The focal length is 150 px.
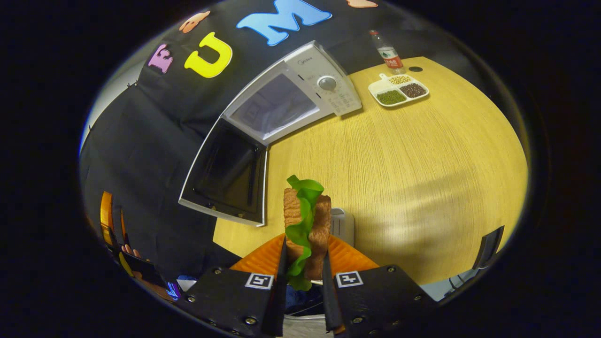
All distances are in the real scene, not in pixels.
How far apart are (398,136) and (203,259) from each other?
1.302 meters

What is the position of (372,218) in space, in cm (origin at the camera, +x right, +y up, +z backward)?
(12.1, -9.1, -22.8)

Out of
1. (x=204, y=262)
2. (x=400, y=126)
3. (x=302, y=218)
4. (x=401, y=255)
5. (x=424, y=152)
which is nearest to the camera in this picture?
(x=302, y=218)

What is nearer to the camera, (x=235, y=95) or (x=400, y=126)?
(x=400, y=126)

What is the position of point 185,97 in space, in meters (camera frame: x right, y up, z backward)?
(-0.709, 0.518, -0.609)

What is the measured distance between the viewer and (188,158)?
890mm

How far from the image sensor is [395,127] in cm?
27.1

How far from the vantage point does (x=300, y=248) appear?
0.107m

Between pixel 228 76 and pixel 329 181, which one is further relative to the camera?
pixel 228 76

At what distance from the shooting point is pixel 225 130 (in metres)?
0.401

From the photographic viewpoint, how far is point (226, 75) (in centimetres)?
53.0

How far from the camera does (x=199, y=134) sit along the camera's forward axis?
91.4 cm

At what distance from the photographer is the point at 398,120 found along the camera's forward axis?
0.272m

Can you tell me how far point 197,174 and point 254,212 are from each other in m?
0.174

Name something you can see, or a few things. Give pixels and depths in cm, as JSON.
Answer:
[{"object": "sandwich", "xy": [307, 221], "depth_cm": 11.1}]

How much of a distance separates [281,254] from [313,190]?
62 millimetres

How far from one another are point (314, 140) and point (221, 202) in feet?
0.993

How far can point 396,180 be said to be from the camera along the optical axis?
22.9 cm
